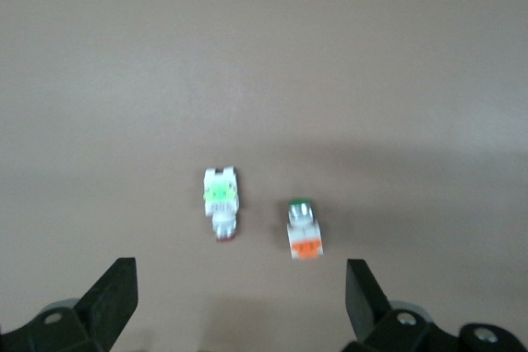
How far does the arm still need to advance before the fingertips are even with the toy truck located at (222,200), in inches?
approximately 10 in
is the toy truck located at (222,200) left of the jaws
yes
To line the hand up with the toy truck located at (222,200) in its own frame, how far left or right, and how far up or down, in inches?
left by 2 in and down by 1 in
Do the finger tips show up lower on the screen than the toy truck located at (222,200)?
yes
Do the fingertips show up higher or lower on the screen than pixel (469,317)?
higher
